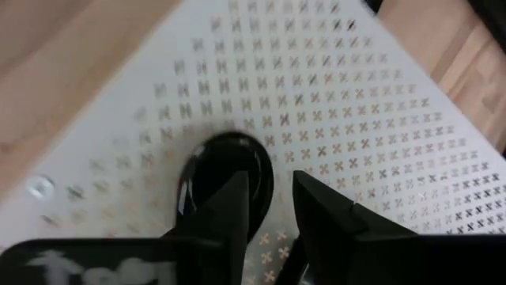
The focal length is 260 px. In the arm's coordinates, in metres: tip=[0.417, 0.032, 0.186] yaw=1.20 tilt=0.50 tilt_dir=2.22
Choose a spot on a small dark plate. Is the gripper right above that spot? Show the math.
Small dark plate: pixel (232, 153)
Going straight down, the gripper lands at: (255, 178)
Error right in the image ≈ -0.012 m
Error up in the image ≈ 0.014 m
Image right, in the arm's axes = (cos(yaw), sin(yaw)) = (cos(1.20), sin(1.20)) = (0.362, 0.932)
Image up, in the arm's axes = (-sin(yaw), cos(yaw)) = (-0.932, 0.362)
Move = error right · image right + error up · image up = -0.012 · (0.362, 0.932) + 0.014 · (-0.932, 0.362) = (-0.017, -0.006) m
Target = tip + move = (0.417, 0.032) + (-0.017, -0.006) = (0.400, 0.026) m
Length of the move = √((-0.017)² + (-0.006)²) = 0.018 m
Lined up (within 0.02 m)? 0.018 < 0.02, so yes
